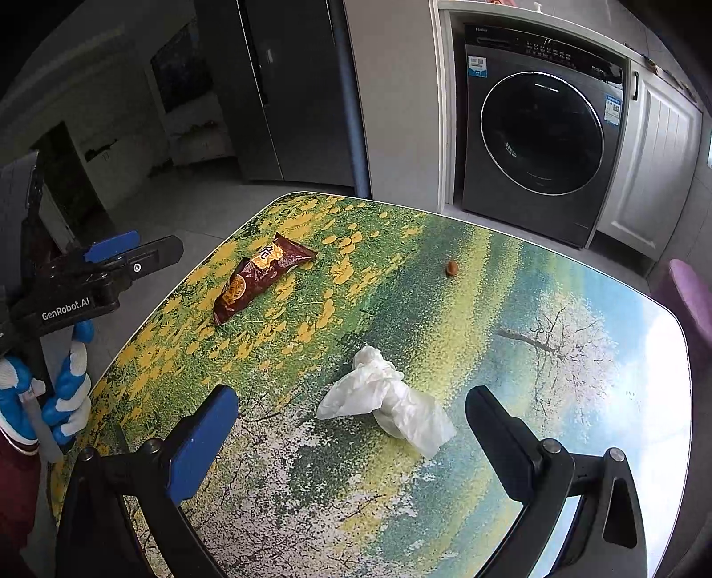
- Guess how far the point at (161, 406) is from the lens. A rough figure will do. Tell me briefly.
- 18 centimetres from the camera.
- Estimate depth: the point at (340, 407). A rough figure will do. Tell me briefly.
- Roughly 14 centimetres.
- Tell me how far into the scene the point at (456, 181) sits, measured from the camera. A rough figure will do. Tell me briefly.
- About 102 centimetres from the camera.
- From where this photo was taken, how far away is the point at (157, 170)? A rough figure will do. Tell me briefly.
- I'd say 279 centimetres.
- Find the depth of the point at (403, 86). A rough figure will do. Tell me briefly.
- The camera is 71 centimetres from the point at (403, 86).
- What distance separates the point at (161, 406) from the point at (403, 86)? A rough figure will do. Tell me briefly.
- My estimate is 108 centimetres.
